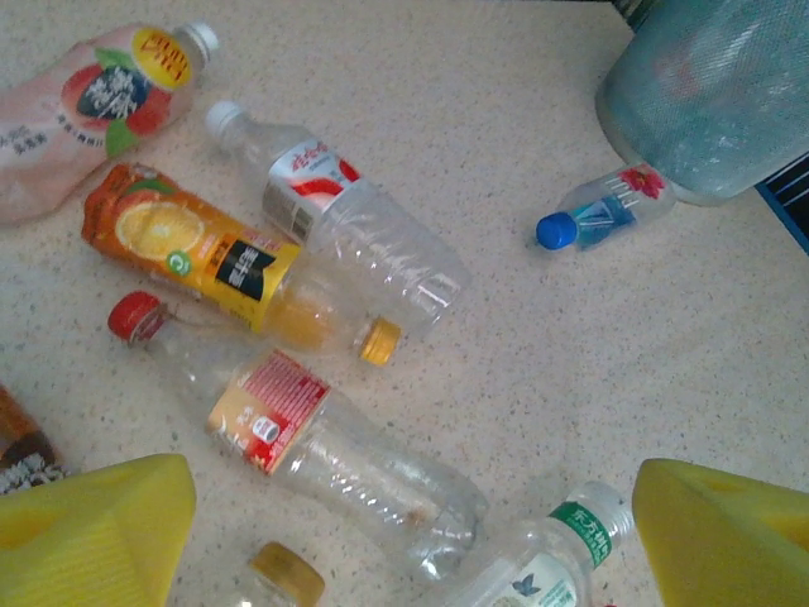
Prompt: Give me the position of the green label, taking the gripper's closed fingertip point as the reference, in inches along the camera axes (x right, y down, z forward).
Response: [4.3, 4.2, 8.1]

